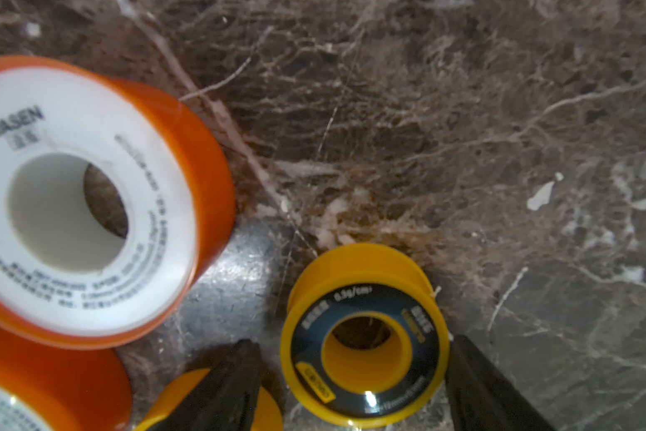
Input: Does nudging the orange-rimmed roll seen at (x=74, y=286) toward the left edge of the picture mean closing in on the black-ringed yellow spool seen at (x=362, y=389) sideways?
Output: no
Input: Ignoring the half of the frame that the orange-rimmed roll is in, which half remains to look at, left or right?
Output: right
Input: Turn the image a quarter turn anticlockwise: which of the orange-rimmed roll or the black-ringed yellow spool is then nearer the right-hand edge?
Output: the black-ringed yellow spool
